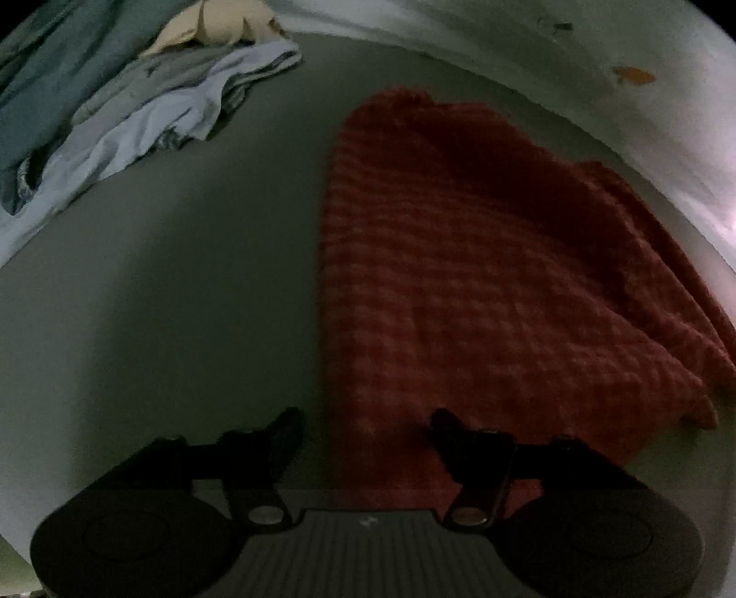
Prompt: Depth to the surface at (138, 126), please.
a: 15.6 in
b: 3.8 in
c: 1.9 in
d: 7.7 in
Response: d: 7.7 in

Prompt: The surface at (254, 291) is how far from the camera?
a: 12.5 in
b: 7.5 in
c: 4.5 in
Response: b: 7.5 in

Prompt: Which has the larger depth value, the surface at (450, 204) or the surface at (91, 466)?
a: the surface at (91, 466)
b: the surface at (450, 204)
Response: b: the surface at (450, 204)

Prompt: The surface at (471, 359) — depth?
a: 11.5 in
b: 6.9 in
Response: b: 6.9 in

